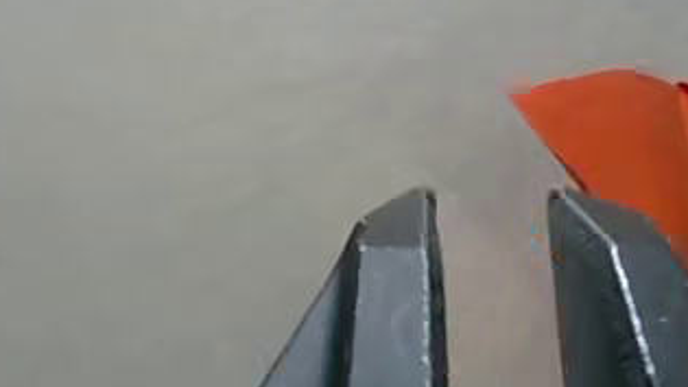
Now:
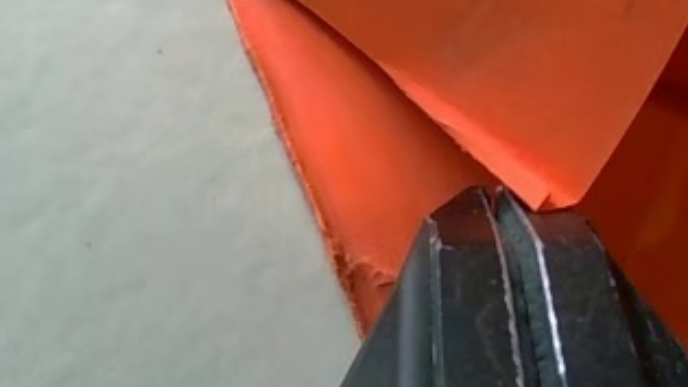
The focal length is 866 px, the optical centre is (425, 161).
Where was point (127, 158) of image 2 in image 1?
hidden
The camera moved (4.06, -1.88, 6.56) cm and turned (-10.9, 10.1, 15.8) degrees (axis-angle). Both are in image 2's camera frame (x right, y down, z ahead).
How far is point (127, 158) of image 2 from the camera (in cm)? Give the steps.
Same point in image 1: hidden, so can't triangulate
Depth ≈ 11.0 cm
